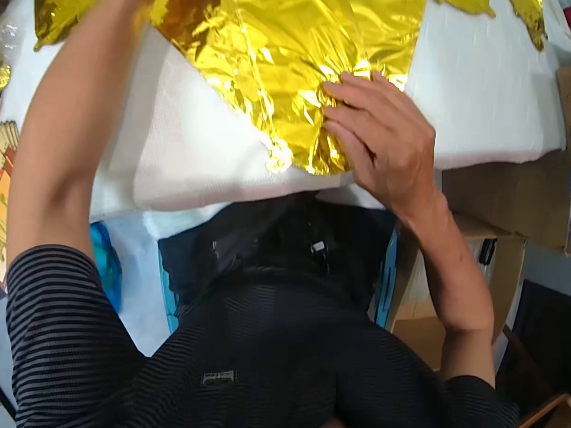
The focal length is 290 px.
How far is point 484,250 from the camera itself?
811 mm

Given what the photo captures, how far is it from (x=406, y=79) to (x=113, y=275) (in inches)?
40.03

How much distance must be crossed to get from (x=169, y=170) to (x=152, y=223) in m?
0.245

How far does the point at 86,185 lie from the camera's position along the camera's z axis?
187 millimetres

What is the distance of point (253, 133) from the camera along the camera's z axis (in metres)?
0.266

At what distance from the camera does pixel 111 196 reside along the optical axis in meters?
0.269

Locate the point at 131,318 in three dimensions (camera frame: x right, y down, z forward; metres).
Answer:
(-0.585, 0.407, 0.938)

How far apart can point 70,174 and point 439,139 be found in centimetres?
35.6

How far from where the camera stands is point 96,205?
0.270m

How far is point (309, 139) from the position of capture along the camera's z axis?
0.268 m

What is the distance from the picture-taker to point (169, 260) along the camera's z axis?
50.1cm

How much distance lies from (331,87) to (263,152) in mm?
93

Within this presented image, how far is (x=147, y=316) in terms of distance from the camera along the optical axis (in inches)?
37.19

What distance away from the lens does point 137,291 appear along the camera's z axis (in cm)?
92.3

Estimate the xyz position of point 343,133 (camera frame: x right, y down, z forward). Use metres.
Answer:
(0.055, -0.074, 0.254)

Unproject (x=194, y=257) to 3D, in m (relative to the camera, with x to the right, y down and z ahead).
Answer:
(-0.151, 0.072, 0.457)

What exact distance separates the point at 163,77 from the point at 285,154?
0.485ft

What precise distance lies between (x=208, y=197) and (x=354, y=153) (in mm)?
152

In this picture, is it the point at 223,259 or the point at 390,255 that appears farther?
the point at 390,255
